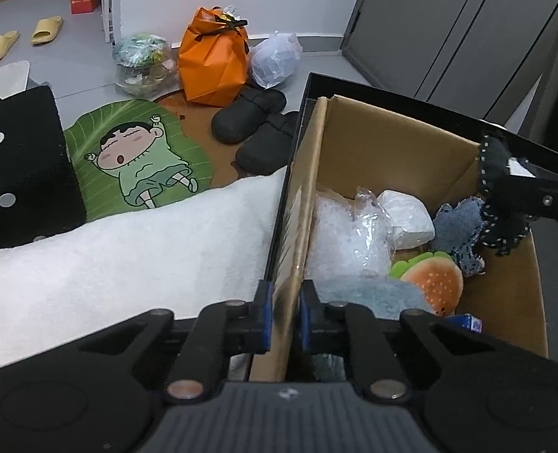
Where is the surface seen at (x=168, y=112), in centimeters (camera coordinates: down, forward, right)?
(-33.4, 95.0, -32.9)

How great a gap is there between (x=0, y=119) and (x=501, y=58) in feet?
4.266

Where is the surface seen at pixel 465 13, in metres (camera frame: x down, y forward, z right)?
(-0.652, 0.807, 0.579)

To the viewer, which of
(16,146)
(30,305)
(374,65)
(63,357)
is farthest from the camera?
(374,65)

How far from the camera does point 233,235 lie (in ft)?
0.850

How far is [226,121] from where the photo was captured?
0.917m

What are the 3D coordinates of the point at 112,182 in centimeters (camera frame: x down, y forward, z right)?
(-10.6, 79.3, -41.7)

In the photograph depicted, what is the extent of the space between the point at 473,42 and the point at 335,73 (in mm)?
582

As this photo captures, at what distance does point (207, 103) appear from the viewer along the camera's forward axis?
3.257ft

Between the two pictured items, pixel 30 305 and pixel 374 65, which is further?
pixel 374 65

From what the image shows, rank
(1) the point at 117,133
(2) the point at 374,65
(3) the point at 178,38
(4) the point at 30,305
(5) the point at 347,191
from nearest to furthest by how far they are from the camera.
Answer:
(4) the point at 30,305
(5) the point at 347,191
(1) the point at 117,133
(3) the point at 178,38
(2) the point at 374,65

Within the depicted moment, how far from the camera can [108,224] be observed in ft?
0.798

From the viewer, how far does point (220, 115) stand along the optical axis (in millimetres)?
925

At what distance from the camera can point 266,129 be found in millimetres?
937

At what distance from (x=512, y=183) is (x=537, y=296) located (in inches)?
3.30

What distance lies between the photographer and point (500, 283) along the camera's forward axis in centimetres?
20.4

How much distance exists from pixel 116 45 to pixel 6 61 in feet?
2.088

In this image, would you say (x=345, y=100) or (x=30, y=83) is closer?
(x=345, y=100)

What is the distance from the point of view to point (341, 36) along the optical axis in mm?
1312

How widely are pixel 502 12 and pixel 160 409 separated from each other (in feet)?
3.680

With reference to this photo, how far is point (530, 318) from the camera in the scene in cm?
16.7

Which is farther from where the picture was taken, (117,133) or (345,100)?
(117,133)

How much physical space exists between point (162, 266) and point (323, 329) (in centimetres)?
16.6
